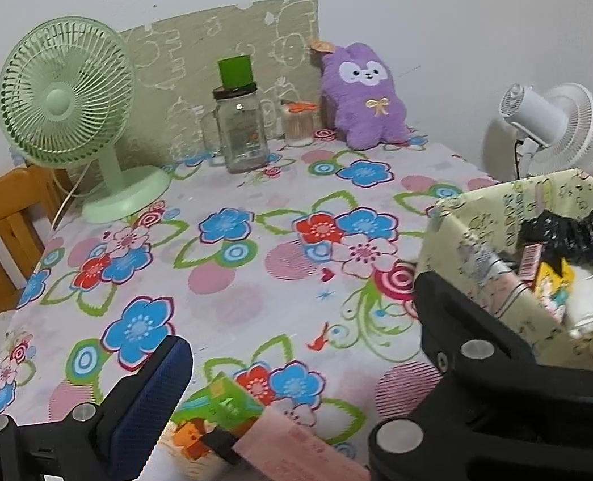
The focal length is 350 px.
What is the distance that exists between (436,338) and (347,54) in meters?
0.638

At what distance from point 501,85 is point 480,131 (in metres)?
0.141

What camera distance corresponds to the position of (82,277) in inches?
15.36

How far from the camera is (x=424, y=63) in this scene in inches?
26.25

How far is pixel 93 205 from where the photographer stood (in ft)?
1.683

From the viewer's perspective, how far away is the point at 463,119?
0.766 meters

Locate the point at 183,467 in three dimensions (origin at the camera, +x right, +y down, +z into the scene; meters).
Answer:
(-0.075, 0.142, 0.178)

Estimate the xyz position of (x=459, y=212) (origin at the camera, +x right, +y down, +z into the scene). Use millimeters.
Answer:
(122, -21, 242)

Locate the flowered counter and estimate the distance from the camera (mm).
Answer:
(235, 276), 355 mm

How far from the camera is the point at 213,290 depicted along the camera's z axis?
0.342m

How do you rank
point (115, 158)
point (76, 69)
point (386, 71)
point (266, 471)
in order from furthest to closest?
point (386, 71) > point (115, 158) > point (76, 69) > point (266, 471)

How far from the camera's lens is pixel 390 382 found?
235 mm

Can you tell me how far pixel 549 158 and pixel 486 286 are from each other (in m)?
0.685

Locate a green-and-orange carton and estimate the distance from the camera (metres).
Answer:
(213, 418), 0.207 metres

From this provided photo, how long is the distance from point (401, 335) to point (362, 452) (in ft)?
0.342

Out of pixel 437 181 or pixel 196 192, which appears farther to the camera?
pixel 196 192

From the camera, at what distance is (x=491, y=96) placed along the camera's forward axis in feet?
2.444

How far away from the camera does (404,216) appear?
1.319ft

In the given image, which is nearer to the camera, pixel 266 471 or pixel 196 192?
pixel 266 471
